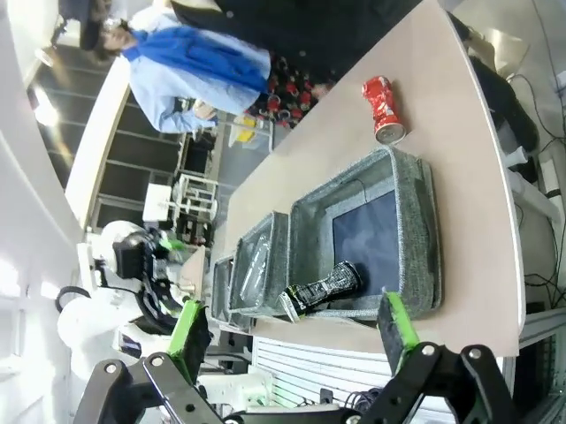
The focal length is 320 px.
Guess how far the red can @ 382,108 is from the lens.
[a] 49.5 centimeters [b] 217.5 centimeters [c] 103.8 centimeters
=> a
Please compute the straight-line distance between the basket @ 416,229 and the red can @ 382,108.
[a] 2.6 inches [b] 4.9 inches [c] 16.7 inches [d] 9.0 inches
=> d
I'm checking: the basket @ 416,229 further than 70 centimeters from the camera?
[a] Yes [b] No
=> b
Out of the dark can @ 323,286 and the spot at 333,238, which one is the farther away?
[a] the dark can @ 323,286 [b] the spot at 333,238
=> b
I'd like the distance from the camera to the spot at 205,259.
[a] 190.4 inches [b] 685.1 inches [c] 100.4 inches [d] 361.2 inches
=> c
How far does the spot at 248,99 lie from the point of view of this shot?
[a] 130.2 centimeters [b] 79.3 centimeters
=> a
